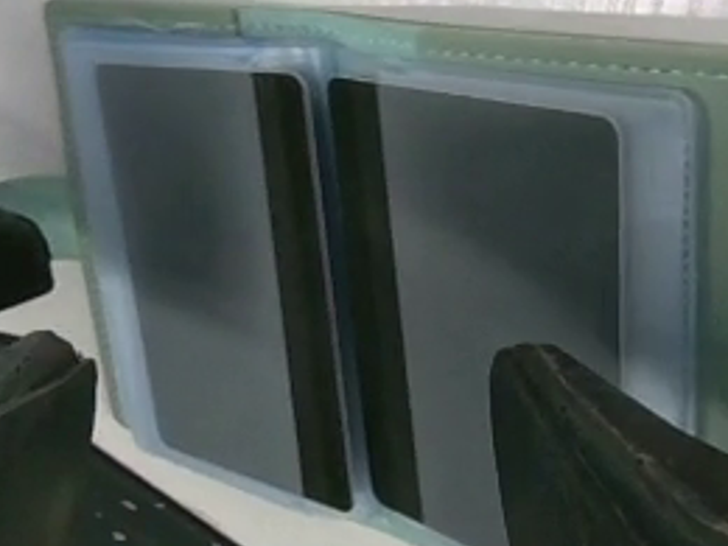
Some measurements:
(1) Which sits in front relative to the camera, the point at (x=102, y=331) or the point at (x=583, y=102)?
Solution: The point at (x=583, y=102).
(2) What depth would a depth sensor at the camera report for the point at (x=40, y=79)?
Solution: 9.5 inches.
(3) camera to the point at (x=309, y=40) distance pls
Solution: 7.4 inches.
